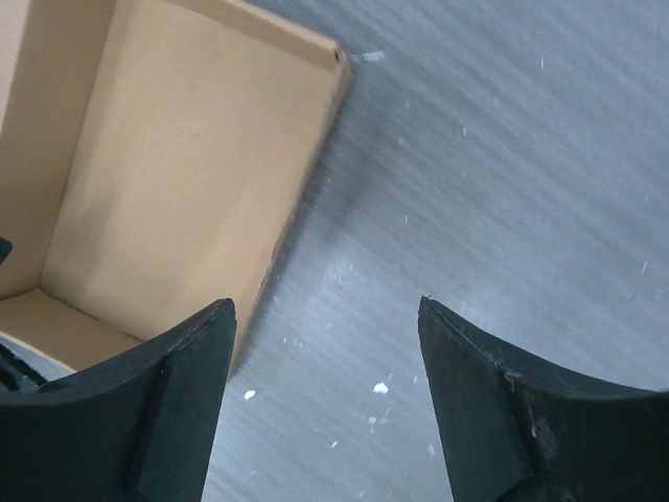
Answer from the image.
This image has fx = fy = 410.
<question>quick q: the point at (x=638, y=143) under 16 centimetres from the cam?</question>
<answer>no</answer>
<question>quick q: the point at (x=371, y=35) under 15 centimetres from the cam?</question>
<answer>no</answer>
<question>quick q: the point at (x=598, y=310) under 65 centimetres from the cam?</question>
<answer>yes</answer>
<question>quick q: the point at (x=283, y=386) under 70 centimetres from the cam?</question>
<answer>yes</answer>
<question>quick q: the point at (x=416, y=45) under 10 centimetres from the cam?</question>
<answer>no</answer>
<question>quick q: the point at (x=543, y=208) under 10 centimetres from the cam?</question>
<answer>no</answer>
